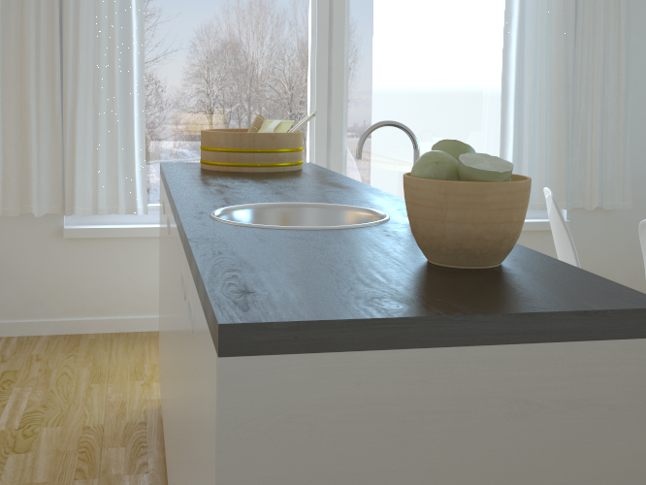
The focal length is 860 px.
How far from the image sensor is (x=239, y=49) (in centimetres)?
441

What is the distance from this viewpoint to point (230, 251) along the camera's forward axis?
1.47 m

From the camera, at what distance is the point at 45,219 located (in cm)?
426

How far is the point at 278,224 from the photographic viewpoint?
2.10 metres

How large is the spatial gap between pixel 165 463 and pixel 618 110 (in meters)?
3.20

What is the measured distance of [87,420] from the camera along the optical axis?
3266 millimetres

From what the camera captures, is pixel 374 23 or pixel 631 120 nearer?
pixel 374 23

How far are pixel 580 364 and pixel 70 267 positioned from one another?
3.58 m

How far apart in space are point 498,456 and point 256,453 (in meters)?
0.31

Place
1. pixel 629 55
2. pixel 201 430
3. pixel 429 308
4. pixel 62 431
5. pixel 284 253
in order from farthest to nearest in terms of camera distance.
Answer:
pixel 629 55, pixel 62 431, pixel 284 253, pixel 201 430, pixel 429 308

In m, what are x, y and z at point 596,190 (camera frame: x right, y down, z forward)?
(1.50, -0.29, 4.73)

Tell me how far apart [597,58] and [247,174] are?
261cm

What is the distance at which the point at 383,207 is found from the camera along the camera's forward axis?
210 cm

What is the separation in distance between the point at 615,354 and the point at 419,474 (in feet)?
0.97

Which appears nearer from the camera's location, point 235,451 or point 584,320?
point 235,451

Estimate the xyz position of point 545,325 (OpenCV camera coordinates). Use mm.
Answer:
(281, 103, 1107)

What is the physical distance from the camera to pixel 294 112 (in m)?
4.53

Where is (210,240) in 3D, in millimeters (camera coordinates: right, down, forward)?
(-206, -5, 1584)

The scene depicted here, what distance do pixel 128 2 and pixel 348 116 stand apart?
1.30 meters

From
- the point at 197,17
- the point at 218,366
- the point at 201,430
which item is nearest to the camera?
the point at 218,366

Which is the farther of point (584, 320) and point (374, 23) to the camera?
point (374, 23)

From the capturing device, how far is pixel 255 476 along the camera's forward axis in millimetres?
1058

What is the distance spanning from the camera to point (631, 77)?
482cm
